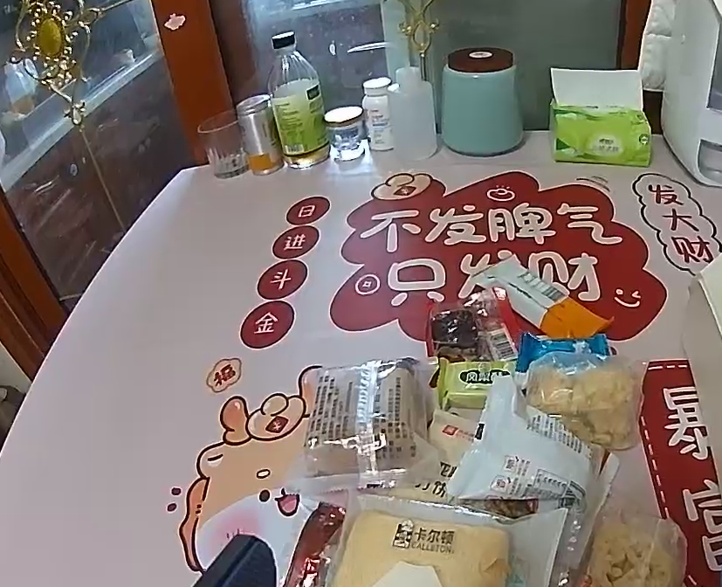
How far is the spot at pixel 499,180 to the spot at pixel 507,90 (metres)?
Straight line: 0.126 metres.
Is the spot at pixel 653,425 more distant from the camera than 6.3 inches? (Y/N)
Y
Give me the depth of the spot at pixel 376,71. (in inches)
The depth is 28.8 inches.
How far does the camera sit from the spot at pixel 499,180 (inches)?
I'd estimate 25.6 inches.
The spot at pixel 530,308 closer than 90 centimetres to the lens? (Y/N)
Y
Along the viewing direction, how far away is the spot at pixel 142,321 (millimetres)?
It's about 578 millimetres away.
